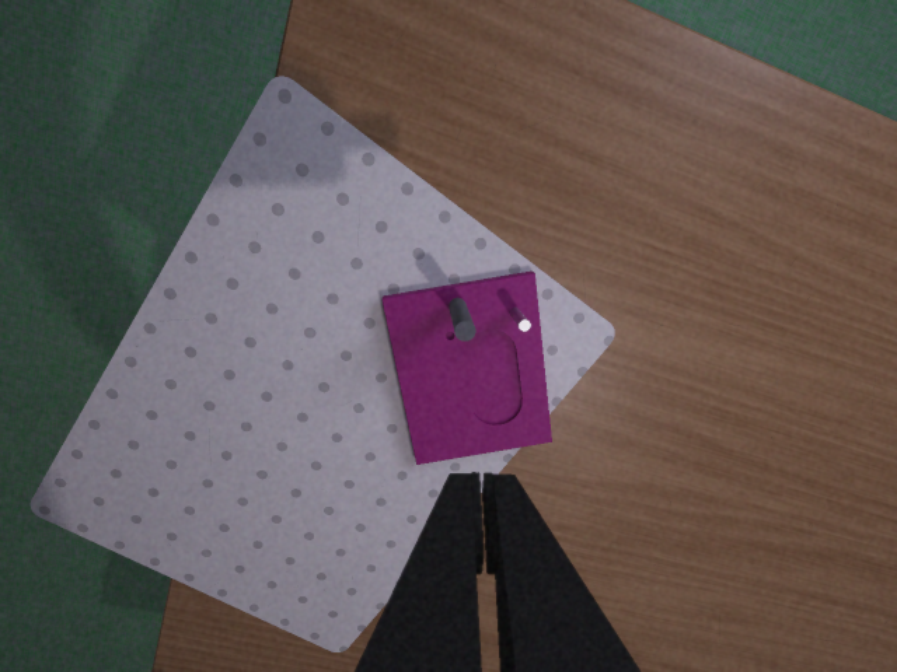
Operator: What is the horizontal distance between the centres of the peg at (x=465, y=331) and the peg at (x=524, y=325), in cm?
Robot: 4 cm
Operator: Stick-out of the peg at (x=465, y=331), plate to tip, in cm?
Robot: 6 cm
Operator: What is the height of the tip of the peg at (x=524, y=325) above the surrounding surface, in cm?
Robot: 3 cm
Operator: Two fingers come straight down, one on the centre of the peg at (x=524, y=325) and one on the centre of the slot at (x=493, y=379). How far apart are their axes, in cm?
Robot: 5 cm
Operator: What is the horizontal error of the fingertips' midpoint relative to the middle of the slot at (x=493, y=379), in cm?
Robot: 6 cm
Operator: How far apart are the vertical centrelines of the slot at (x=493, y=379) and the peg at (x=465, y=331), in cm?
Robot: 6 cm
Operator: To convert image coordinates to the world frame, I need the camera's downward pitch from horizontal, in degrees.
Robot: 72°
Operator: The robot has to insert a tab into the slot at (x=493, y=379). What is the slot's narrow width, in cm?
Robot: 4 cm
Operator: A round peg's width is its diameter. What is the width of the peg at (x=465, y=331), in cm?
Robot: 1 cm
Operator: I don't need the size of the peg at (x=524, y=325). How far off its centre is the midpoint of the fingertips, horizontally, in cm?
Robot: 5 cm
